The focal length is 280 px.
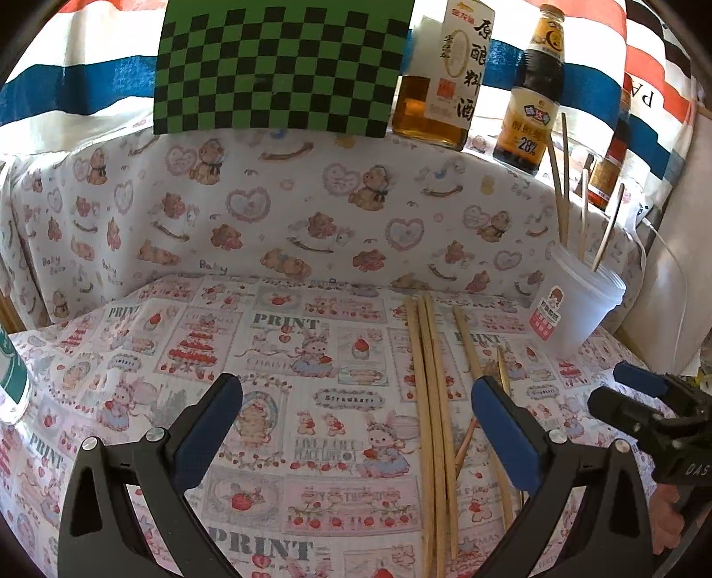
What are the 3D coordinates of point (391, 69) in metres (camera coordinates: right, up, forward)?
(0.023, 0.144, 0.136)

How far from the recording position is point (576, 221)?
243 millimetres

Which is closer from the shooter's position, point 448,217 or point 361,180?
point 361,180

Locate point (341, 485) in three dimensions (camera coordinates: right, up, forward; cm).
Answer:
(-0.8, -10.5, 11.9)

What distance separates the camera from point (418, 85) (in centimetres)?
17.6

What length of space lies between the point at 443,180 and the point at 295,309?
0.548 feet

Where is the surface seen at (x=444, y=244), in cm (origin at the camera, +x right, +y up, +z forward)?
(8.4, 4.3, 25.0)

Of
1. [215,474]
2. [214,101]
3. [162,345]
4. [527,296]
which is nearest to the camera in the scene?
[215,474]

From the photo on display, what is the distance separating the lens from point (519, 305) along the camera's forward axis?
29.9 cm

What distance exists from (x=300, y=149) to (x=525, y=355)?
0.888 ft

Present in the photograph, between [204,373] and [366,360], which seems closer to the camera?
[204,373]

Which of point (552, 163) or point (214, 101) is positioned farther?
point (552, 163)

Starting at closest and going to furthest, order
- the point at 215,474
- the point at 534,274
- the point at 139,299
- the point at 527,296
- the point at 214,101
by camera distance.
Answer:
the point at 215,474, the point at 214,101, the point at 139,299, the point at 534,274, the point at 527,296

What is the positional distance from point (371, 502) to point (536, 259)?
29.8 centimetres

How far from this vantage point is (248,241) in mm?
222

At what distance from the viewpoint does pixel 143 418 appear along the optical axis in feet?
0.387

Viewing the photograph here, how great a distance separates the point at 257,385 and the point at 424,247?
0.183 m

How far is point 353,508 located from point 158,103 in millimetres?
285

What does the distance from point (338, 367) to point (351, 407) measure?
33 millimetres

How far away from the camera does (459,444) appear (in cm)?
14.8

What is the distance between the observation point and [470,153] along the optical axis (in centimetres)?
22.8

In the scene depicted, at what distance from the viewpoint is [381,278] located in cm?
26.8

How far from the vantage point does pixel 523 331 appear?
10.24 inches
